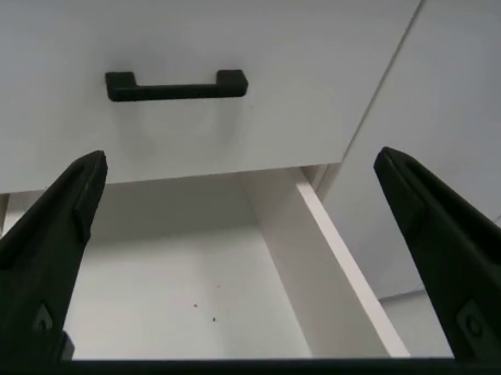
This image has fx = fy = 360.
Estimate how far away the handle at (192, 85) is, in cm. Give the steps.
Real size ≈ 10.4 cm
Edge pixels: (107, 87), (247, 84)
Size in pixels = √((247 - 107)² + (87 - 84)²) = 140 px
Depth = focal length × real size / size in pixels = 360 × 10.4 / 140 = 26.7 cm
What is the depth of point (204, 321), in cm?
42.8
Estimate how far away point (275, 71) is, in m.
0.298
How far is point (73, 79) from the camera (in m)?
0.255
